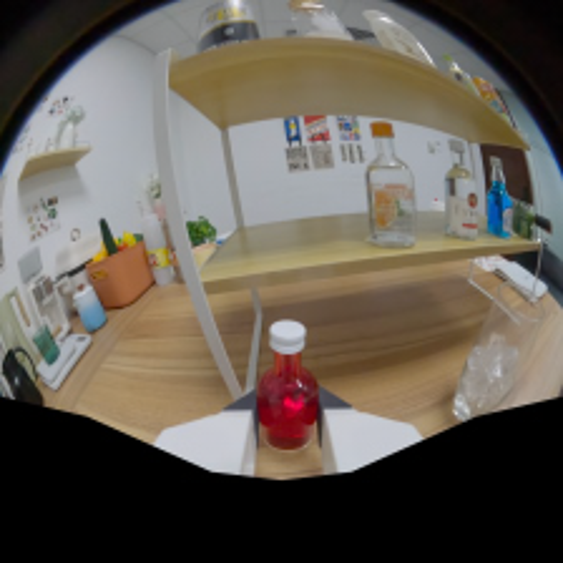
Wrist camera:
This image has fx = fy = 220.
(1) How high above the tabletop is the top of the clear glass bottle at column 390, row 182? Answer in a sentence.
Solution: Its top is 24.9 cm up.
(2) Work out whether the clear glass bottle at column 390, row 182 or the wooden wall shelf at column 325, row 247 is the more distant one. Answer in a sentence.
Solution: The wooden wall shelf is the farther one.
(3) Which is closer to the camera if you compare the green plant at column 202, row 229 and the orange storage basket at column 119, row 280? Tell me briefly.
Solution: The orange storage basket, by the look of it.
